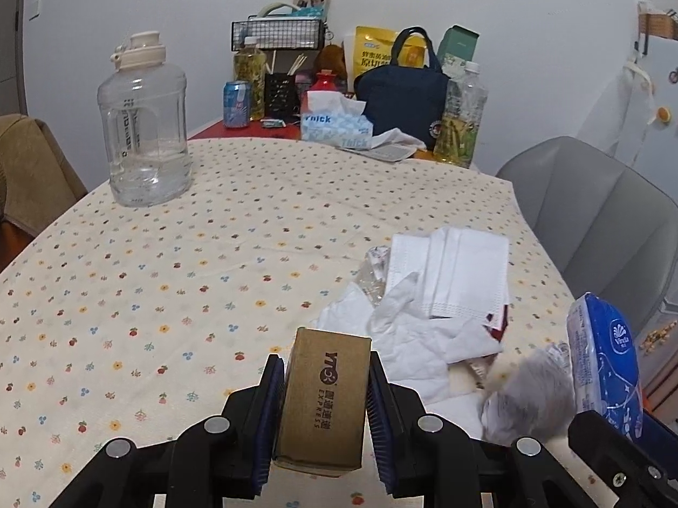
[request] What is the depth value of the tissue box located at (334,126)? Roughly is fine. Tell me briefly.
[reply] That's 23 inches.
[request] Find a crumpled paper. Give the pixel, then the depth in inches.
[reply] (528,400), 7 inches
[request] Give a pixel on the flowered tablecloth, and its distance along the optical axis in inches.
[reply] (158,279), 11 inches
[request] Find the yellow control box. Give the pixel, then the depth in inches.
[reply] No yellow control box in view, so I can't say.
